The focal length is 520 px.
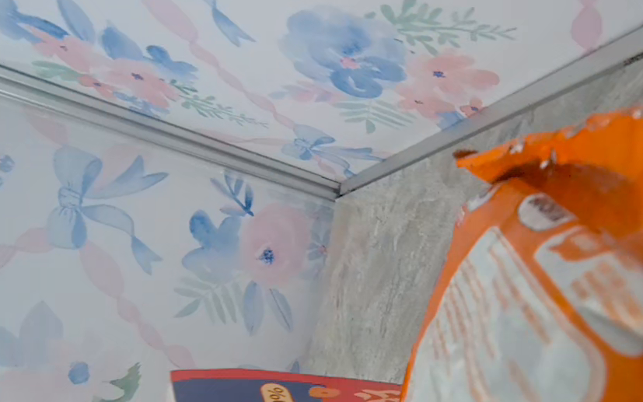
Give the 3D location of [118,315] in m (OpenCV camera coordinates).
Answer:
(-0.303, 0.172, 0.858)

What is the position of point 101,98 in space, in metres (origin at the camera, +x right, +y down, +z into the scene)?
(-0.314, -0.132, 0.882)

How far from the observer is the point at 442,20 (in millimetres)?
493

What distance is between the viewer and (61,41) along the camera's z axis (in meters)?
0.744

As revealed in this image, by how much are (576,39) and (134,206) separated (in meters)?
0.695

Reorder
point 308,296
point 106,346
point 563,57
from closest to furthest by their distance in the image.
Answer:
point 563,57 → point 106,346 → point 308,296

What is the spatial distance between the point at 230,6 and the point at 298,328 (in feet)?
1.807

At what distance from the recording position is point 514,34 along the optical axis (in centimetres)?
47.9

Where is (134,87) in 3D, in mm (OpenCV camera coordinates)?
(-247, -137, 815)

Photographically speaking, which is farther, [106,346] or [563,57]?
[106,346]

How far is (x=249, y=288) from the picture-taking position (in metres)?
0.938

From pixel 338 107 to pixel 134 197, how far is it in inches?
15.10

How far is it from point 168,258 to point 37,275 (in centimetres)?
17.4

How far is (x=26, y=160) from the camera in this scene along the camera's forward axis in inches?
34.03

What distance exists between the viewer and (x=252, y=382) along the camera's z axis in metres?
0.322

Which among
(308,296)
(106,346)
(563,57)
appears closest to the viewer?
(563,57)

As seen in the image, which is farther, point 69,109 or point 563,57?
point 69,109

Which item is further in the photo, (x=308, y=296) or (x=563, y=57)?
(x=308, y=296)

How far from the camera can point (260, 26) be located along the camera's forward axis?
59.3cm

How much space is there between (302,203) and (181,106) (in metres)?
0.261

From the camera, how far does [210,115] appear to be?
0.846 metres

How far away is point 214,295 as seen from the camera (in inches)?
36.07

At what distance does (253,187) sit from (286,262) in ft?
0.446
